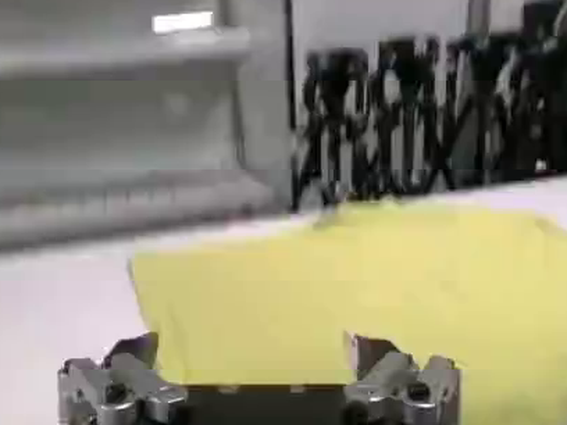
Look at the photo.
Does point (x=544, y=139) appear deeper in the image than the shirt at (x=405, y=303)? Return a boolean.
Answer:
True
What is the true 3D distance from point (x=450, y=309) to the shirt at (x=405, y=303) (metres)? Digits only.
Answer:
0.04
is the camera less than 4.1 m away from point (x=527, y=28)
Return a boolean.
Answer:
True
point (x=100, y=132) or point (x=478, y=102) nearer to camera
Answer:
point (x=100, y=132)
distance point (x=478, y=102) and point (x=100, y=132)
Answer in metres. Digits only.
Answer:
1.18
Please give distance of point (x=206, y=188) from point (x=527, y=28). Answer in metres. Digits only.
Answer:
1.63
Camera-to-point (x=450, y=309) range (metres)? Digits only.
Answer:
0.41
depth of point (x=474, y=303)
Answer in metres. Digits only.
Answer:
0.42
